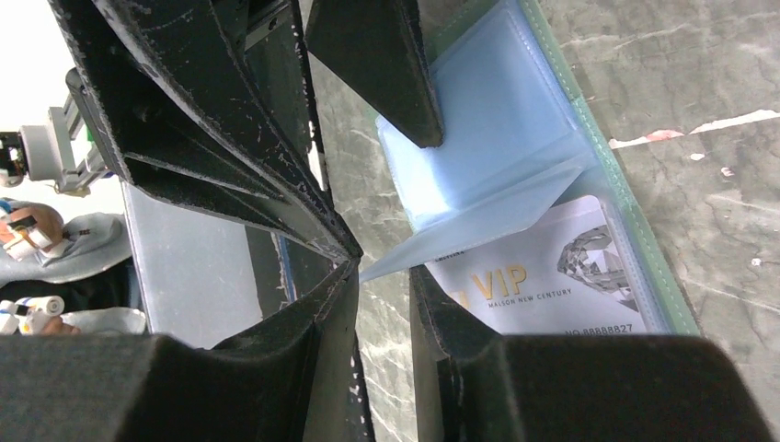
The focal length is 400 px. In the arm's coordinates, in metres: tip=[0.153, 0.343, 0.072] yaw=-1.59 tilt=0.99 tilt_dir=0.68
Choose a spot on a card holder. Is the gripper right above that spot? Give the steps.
Card holder: at (521, 158)
Where the gripper would land: (403, 262)
Gap right in the image ≈ 0.025 m
Gap up in the image ≈ 0.039 m
Image right, in the arm's axes = (cos(yaw), sin(yaw)) = (cos(-1.59), sin(-1.59)) = (-0.019, -1.000)
Image up, in the arm's axes = (-sin(yaw), cos(yaw)) = (1.000, -0.019)
Move = gap right × image right + gap up × image up = 0.025 × (-0.019, -1.000) + 0.039 × (1.000, -0.019) = (0.039, -0.026) m
Goal = tip + move = (0.153, 0.343) + (0.039, -0.026) = (0.192, 0.317) m
Length of the move = √(0.039² + (-0.026)²) = 0.047 m
Lined up (within 0.02 m)? 0.047 ≥ 0.02, so no
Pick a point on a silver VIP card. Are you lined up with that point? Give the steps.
Silver VIP card: at (540, 281)
Where the gripper would land: (403, 262)
Gap right in the image ≈ 0.034 m
Gap up in the image ≈ -0.011 m
Image right, in the arm's axes = (cos(yaw), sin(yaw)) = (cos(-1.59), sin(-1.59)) = (-0.019, -1.000)
Image up, in the arm's axes = (-sin(yaw), cos(yaw)) = (1.000, -0.019)
Move = gap right × image right + gap up × image up = 0.034 × (-0.019, -1.000) + (-0.011) × (1.000, -0.019) = (-0.012, -0.034) m
Goal = tip + move = (0.153, 0.343) + (-0.012, -0.034) = (0.141, 0.309) m
Length of the move = √((-0.012)² + (-0.034)²) = 0.036 m
Lined up (within 0.02 m)? 0.036 ≥ 0.02, so no
